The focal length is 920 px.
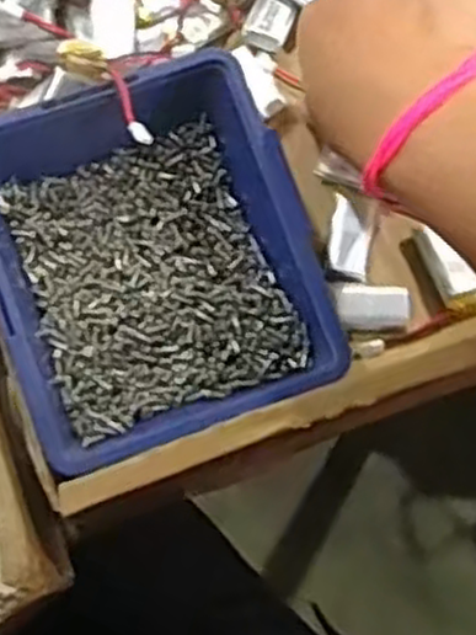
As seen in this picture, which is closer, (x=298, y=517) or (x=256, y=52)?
(x=256, y=52)

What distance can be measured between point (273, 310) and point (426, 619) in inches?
32.96

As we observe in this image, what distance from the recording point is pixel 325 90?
337 mm

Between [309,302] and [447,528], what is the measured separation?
0.839m

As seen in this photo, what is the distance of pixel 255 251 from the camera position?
384 millimetres

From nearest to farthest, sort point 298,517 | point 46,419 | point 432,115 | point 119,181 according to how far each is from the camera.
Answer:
point 432,115 → point 46,419 → point 119,181 → point 298,517

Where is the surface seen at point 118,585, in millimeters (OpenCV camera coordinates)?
(-76, 168, 588)

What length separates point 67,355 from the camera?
367 millimetres

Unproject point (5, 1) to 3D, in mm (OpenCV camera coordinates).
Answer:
(-102, -140, 392)

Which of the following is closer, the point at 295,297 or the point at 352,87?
the point at 352,87

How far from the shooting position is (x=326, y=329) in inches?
14.22

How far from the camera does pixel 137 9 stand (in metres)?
0.410

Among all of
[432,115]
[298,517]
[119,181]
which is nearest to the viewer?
[432,115]

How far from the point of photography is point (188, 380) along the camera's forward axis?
0.371 meters

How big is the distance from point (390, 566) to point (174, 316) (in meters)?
0.818

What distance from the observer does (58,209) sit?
384 mm

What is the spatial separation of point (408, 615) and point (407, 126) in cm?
91.4

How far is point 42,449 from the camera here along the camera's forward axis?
33.6 centimetres

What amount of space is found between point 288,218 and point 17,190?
113 mm

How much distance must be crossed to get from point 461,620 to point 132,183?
0.873 metres

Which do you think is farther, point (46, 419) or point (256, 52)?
point (256, 52)

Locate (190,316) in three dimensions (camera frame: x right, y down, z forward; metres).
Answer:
(-0.020, 0.000, 0.381)

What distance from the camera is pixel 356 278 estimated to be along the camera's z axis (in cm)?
40.7
